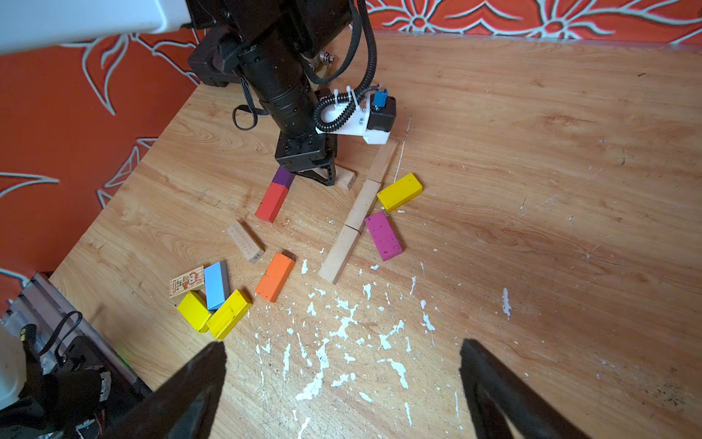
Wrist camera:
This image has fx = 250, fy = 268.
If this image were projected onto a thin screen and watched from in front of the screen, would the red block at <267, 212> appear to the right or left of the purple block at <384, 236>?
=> left
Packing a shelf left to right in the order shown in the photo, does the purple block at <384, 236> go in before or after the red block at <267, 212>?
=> after
